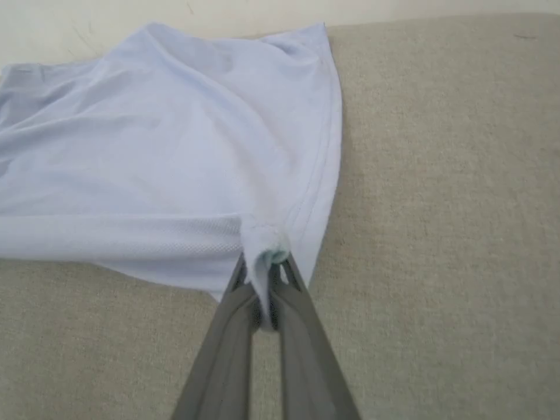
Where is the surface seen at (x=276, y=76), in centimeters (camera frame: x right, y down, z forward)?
(-0.4, -13.9, 30.0)

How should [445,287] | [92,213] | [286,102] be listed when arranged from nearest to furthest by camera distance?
[445,287] → [92,213] → [286,102]

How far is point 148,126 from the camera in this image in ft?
0.925

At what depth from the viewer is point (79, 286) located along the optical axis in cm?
21.7

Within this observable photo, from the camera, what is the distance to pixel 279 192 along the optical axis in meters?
0.213

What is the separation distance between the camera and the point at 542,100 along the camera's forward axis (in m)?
0.247

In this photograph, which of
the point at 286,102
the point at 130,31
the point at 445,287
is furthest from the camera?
the point at 130,31

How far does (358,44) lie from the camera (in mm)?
329

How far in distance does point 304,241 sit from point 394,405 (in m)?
0.104

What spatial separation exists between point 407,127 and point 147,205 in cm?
22.1

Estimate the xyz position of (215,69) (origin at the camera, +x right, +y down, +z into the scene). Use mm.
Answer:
(-73, -158, 321)

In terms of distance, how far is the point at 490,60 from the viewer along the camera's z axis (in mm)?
284

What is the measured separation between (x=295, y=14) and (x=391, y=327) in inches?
20.00

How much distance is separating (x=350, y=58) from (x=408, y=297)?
254 millimetres

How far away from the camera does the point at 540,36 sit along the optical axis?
0.306 metres

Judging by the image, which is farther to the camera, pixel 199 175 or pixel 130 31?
pixel 130 31

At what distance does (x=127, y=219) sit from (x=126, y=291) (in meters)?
0.055

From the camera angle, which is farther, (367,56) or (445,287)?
(367,56)

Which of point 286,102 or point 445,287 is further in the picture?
point 286,102

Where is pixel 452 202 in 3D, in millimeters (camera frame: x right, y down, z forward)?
(120, -5, 205)

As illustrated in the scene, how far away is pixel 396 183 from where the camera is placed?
0.711ft

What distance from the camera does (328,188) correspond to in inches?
8.39
